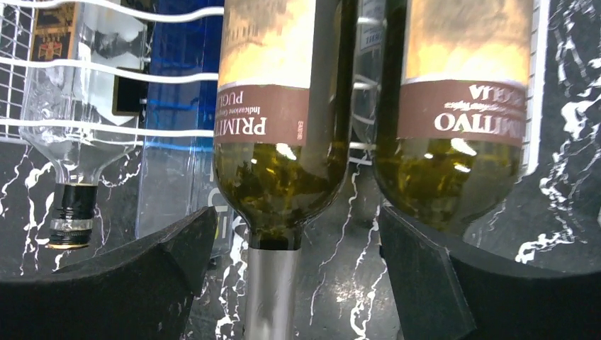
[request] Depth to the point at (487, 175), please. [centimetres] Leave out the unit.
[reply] 13.5
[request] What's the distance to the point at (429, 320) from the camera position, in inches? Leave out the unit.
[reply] 3.6
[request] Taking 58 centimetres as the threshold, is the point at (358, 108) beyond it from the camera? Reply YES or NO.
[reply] NO
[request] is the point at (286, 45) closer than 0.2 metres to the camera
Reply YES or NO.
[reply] YES
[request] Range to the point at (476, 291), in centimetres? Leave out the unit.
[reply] 6.6
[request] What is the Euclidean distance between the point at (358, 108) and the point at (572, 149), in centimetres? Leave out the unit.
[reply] 22.7
